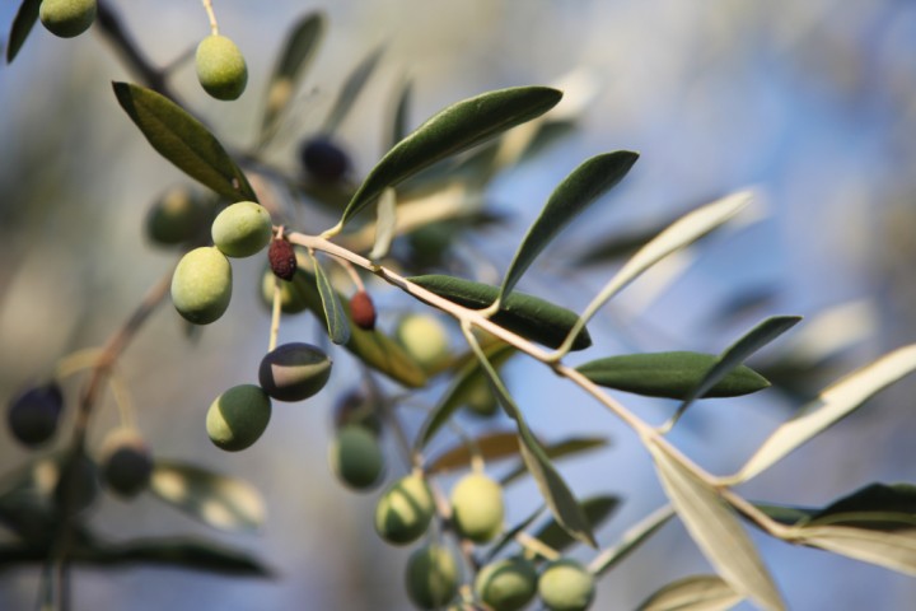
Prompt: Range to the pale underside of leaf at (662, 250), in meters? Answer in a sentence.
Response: In camera coordinates, the pale underside of leaf at (662, 250) has a depth of 0.333 meters.

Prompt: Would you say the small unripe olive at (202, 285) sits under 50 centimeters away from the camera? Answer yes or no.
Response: Yes

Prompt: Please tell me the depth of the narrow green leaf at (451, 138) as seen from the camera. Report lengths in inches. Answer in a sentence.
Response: The camera is separated from the narrow green leaf at (451, 138) by 13.4 inches.

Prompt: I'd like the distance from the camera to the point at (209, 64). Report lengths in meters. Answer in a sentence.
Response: The camera is separated from the point at (209, 64) by 0.341 meters.

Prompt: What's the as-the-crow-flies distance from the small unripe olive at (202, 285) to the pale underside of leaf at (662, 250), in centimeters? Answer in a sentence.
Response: The distance of the small unripe olive at (202, 285) from the pale underside of leaf at (662, 250) is about 10.3 centimeters.

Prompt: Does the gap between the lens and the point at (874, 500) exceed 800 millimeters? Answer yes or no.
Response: No

